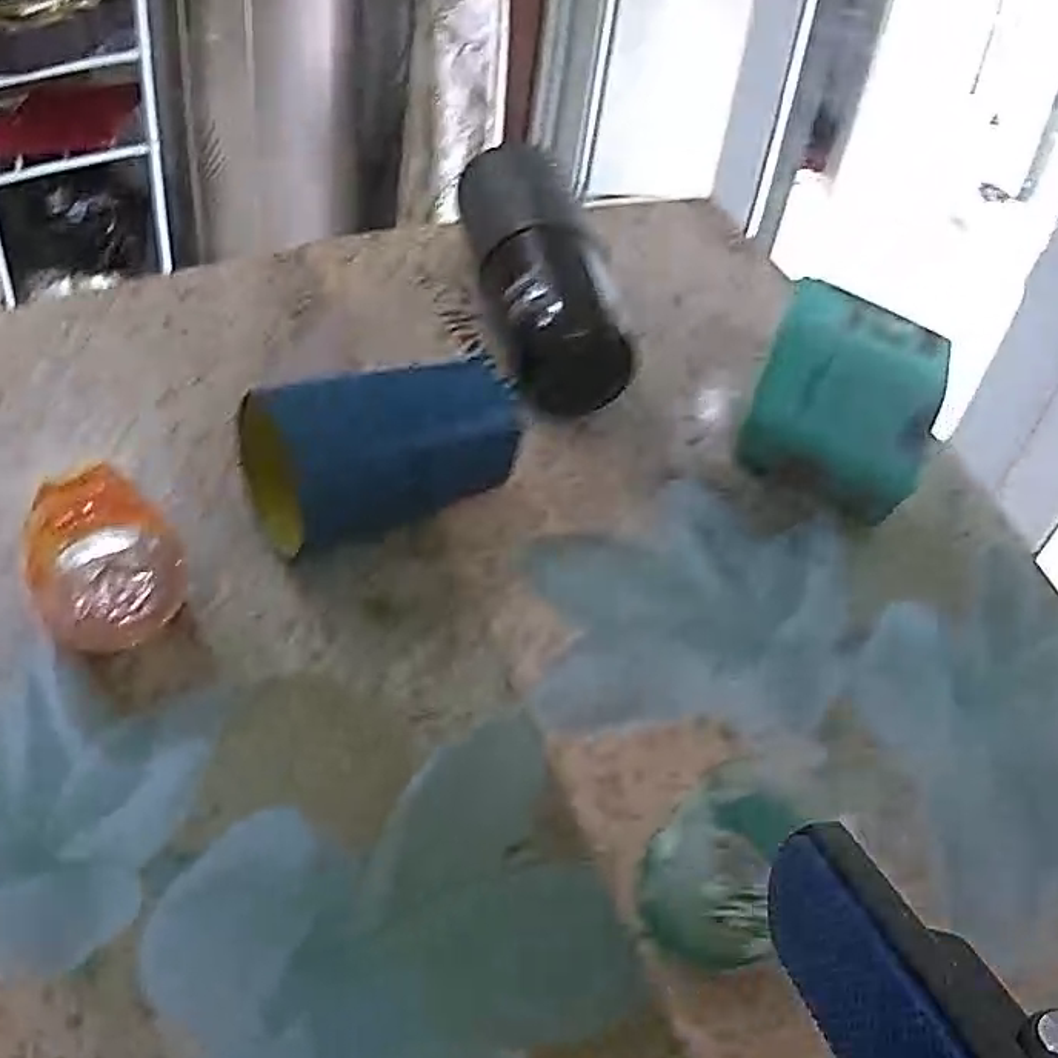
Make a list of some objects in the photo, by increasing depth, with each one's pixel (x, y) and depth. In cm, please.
orange plastic bottle: [105, 569], 36.1 cm
blue cup: [326, 463], 37.8 cm
teal container: [849, 395], 40.0 cm
black bottle: [545, 285], 46.2 cm

